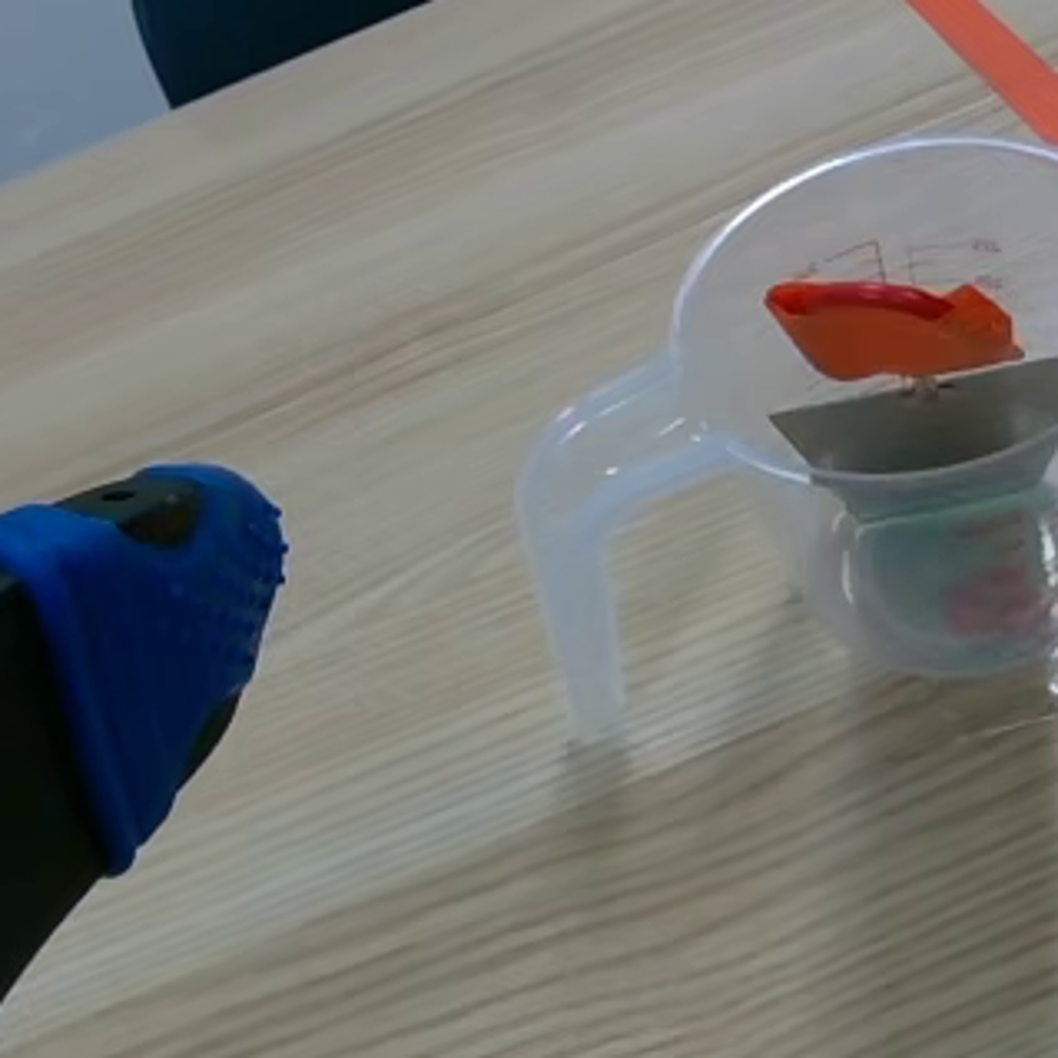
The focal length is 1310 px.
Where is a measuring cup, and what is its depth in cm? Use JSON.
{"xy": [963, 568], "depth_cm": 24.1}
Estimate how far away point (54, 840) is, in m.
0.089
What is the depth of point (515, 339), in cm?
40.2
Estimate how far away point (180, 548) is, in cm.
9.9
